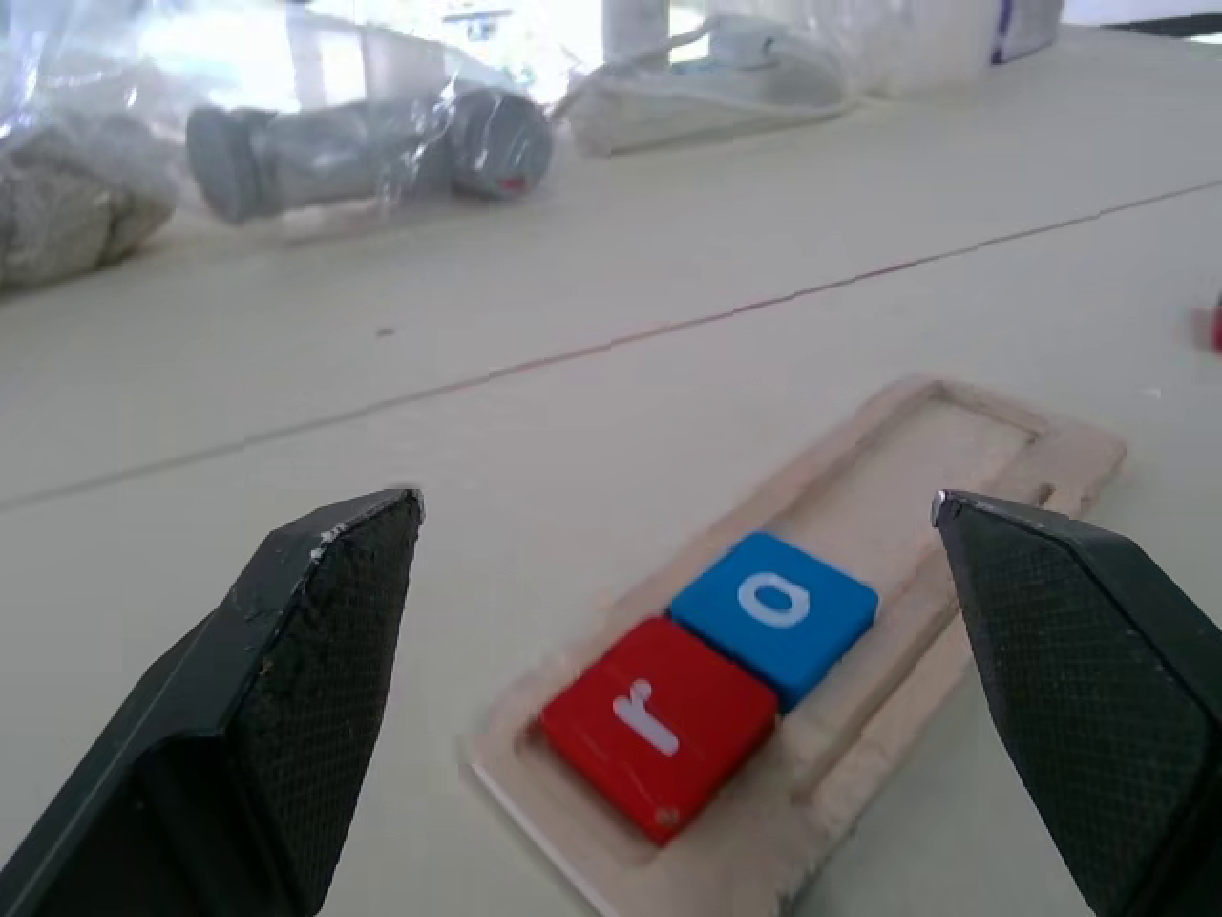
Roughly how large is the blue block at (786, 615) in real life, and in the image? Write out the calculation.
True size ≈ 3.0 cm
Endpoints: (721, 561), (837, 657)
Apparent size = √((837 − 721)² + (657 − 561)²) = 151 px
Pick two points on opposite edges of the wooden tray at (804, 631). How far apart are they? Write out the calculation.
True size ≈ 5.6 cm
Endpoints: (693, 542), (922, 726)
Apparent size = √((922 − 693)² + (726 − 542)²) = 294 px
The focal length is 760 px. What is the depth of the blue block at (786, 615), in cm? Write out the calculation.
Distance = focal length × true size / apparent size = 760 × 3.0 / 151 = 15.1 cm
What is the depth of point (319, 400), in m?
0.225
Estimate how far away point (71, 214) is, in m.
0.300
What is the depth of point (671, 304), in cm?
25.7
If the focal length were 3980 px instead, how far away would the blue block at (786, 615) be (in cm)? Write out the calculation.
Distance = focal length × true size / apparent size = 3980 × 3.0 / 151 = 79.1 cm
